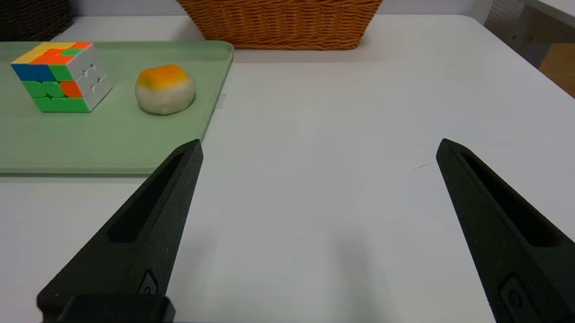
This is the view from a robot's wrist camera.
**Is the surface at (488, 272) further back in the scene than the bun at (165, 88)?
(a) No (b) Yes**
(a) No

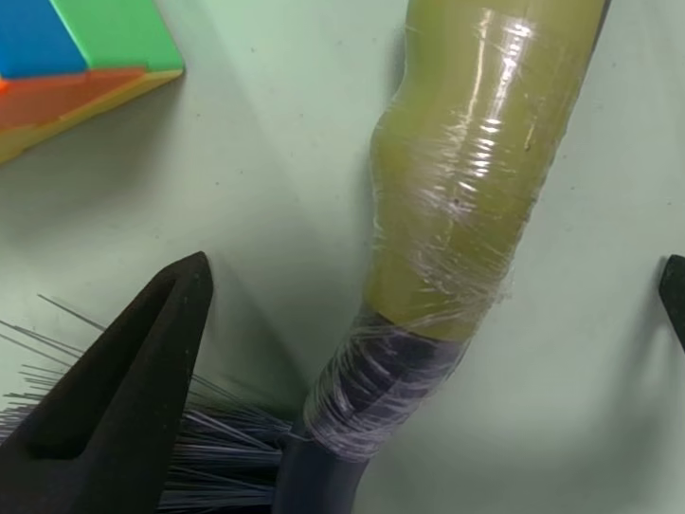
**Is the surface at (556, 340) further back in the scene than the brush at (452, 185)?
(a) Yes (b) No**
(a) Yes

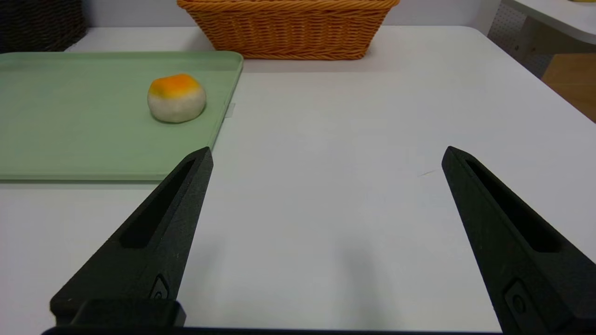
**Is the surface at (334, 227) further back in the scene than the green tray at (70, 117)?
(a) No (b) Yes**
(a) No

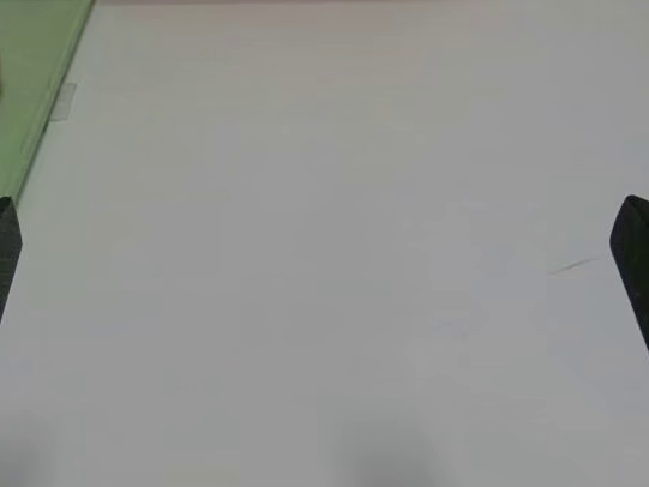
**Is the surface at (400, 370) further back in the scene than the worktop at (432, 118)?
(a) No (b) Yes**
(a) No

